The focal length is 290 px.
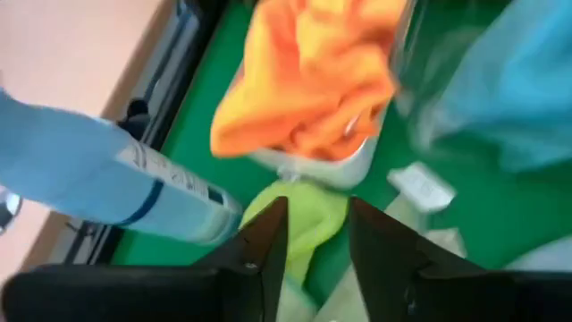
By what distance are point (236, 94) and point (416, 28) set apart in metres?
0.241

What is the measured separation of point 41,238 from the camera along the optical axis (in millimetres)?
380

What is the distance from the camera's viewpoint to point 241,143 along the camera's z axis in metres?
0.228

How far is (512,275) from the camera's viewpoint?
0.037m

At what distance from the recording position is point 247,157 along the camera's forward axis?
341mm

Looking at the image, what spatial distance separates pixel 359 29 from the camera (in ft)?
0.670

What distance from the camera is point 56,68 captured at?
558 millimetres

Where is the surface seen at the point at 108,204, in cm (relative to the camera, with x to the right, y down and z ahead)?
(-10.8, 2.4, 17.2)

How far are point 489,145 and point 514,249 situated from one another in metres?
0.091

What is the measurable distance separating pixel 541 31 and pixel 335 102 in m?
0.143

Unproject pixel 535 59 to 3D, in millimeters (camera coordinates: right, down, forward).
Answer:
(171, -72, 198)

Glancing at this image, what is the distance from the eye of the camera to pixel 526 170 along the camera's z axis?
0.242 meters

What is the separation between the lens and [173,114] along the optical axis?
1.335 feet

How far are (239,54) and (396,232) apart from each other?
39.7cm

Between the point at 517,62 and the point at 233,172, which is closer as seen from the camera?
the point at 517,62

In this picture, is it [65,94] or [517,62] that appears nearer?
[517,62]

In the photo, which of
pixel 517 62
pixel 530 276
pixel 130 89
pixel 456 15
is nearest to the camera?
pixel 530 276

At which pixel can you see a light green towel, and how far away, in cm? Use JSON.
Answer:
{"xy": [304, 219], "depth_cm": 26.3}
